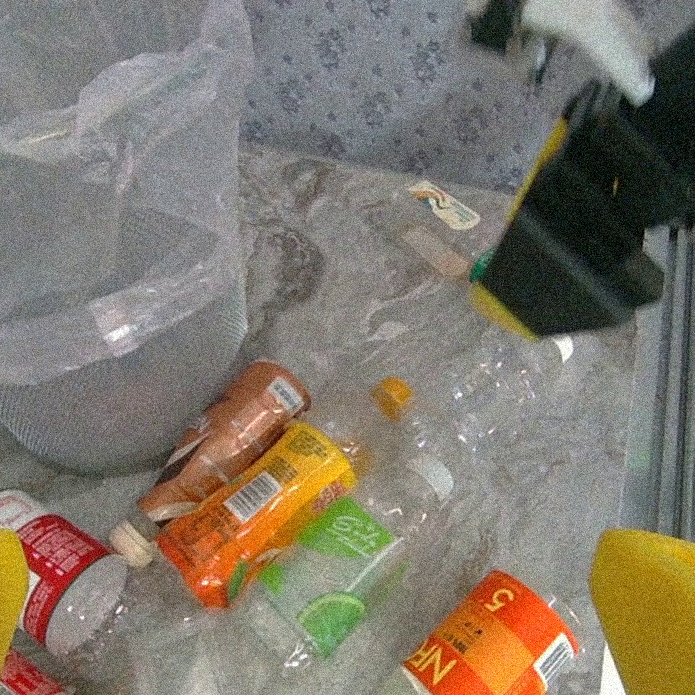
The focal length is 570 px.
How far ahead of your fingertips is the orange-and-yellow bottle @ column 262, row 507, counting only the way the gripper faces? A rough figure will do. Moving straight along its axis, the tool tip reaches the level of the orange-and-yellow bottle @ column 262, row 507 after 0.20 m.
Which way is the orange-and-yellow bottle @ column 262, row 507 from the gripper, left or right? For alignment with the orange-and-yellow bottle @ column 262, row 507, the direction of travel is left.
